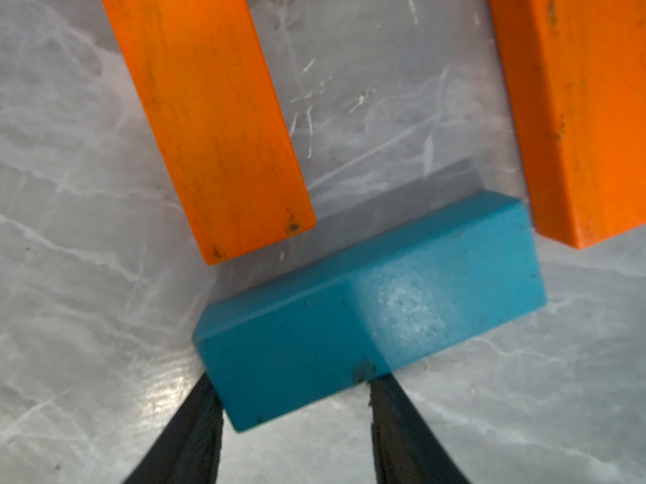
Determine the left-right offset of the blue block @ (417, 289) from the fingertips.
3.0 cm right

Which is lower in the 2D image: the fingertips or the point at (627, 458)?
the point at (627, 458)

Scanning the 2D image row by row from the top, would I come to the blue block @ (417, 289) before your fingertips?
yes

